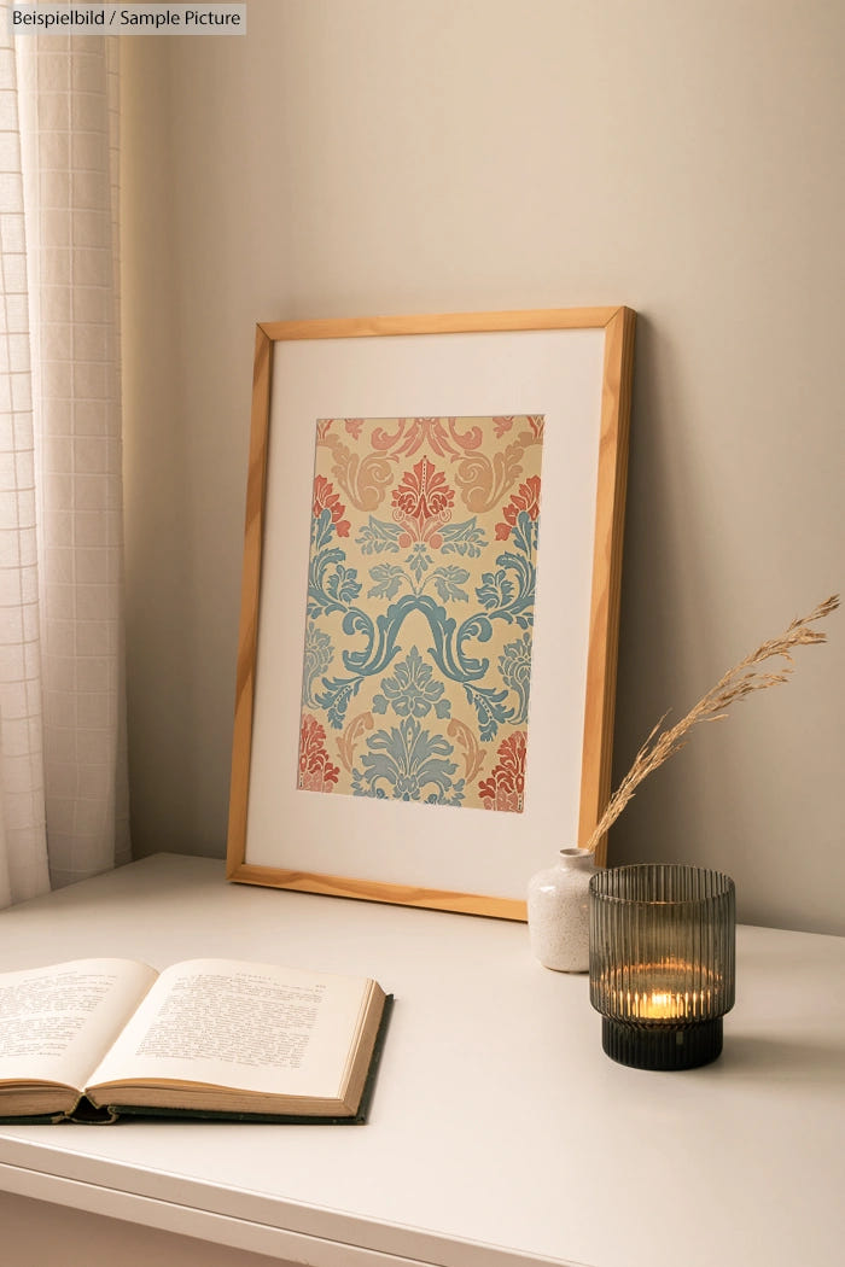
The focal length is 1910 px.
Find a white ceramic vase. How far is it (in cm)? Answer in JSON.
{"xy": [561, 911], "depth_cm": 118.8}
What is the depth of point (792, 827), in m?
1.278
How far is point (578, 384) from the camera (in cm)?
128.5
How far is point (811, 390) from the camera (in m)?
1.244
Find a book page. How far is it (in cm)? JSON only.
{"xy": [242, 1031], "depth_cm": 107.4}
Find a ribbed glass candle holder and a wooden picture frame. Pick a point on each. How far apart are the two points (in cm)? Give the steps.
Ribbed glass candle holder: at (663, 962), depth ≈ 105.9 cm
Wooden picture frame: at (561, 631), depth ≈ 128.6 cm
Gap across the image ≈ 18.8 cm
Depth gap = 128.6 − 105.9 = 22.7 cm
Total distance = √(gap across the image² + depth gap²) = √(18.8² + 22.7²) = 29.5 cm
